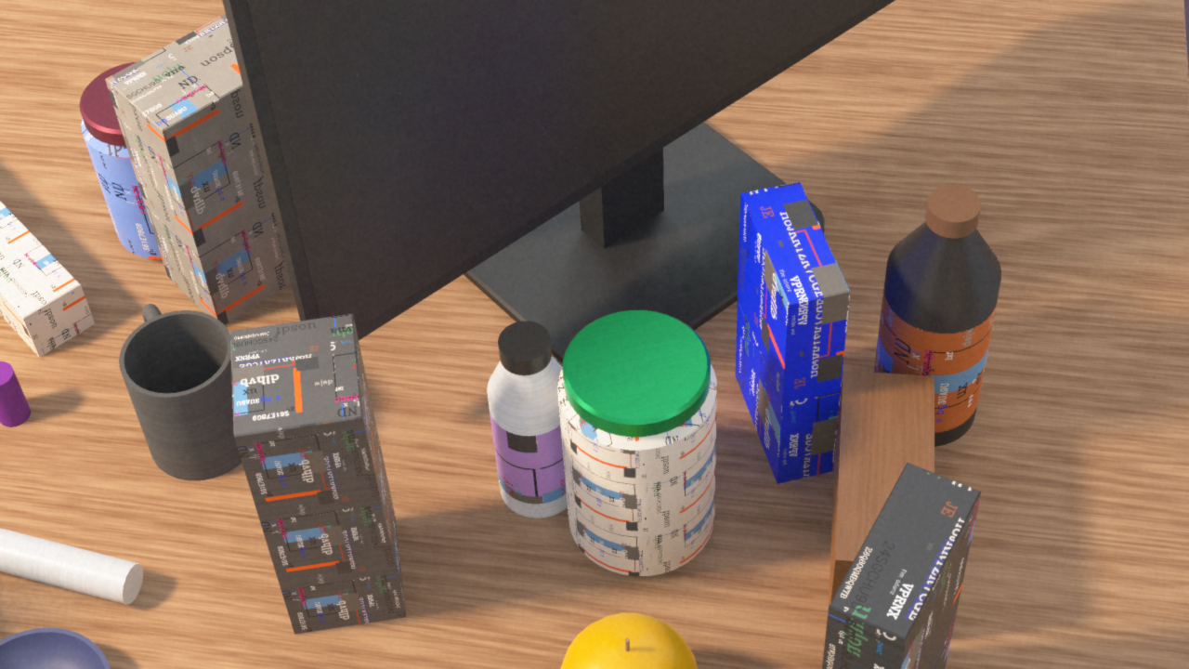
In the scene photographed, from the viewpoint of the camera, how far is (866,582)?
0.891 meters

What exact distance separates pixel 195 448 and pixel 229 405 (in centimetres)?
3.5

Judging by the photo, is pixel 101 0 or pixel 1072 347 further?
pixel 101 0

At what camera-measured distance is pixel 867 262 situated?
127.7 cm

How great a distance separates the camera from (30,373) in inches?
48.88

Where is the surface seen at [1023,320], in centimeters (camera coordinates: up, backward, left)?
(1.0, -123.8, -28.5)

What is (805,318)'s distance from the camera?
1043 millimetres

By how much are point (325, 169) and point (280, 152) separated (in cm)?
3.7

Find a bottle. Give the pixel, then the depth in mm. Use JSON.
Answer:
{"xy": [528, 422], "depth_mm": 1077}

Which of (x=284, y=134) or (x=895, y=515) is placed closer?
(x=895, y=515)

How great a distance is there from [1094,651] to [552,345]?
0.393 metres

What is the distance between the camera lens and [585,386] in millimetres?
1022

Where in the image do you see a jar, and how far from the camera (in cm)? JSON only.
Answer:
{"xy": [639, 441], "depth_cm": 101.7}

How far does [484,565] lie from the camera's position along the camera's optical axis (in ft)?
3.705

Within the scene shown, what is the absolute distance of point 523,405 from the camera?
1.071 metres

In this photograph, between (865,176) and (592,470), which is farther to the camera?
(865,176)

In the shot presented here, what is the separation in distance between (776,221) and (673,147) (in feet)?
0.935

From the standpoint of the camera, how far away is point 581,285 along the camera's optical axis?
1260 mm

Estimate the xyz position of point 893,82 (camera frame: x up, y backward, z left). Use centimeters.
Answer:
(18.9, -139.4, -22.3)
